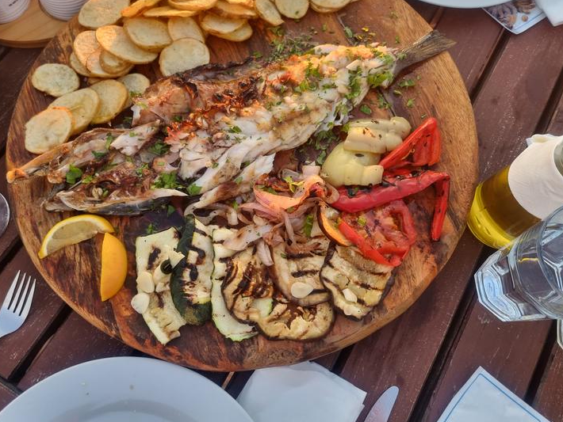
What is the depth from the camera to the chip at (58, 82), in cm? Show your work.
Edge pixels: (30, 80), (80, 80)
Real size across the line of sight ~ 5.6 cm
Size in the image = 80 - 30 = 50 px
Focal length ~ 440 px
Distance from the camera = focal length * real size / size in the image = 440 * 5.6 / 50 = 49.3 cm
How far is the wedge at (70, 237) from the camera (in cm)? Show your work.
Edge pixels: (38, 252), (112, 225)
Real size across the line of sight ~ 7.6 cm
Size in the image = sqrt((112 - 38)**2 + (252 - 225)**2) = 79 px
Distance from the camera = focal length * real size / size in the image = 440 * 7.6 / 79 = 42.3 cm
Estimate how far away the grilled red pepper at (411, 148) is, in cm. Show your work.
Edge pixels: (384, 170), (437, 123)
Real size across the line of sight ~ 7.2 cm
Size in the image = sqrt((437 - 384)**2 + (170 - 123)**2) = 71 px
Distance from the camera = focal length * real size / size in the image = 440 * 7.2 / 71 = 44.6 cm
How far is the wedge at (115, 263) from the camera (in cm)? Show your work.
Edge pixels: (111, 233), (109, 299)
Real size across the line of sight ~ 6.2 cm
Size in the image = sqrt((111 - 109)**2 + (299 - 233)**2) = 66 px
Distance from the camera = focal length * real size / size in the image = 440 * 6.2 / 66 = 41.3 cm
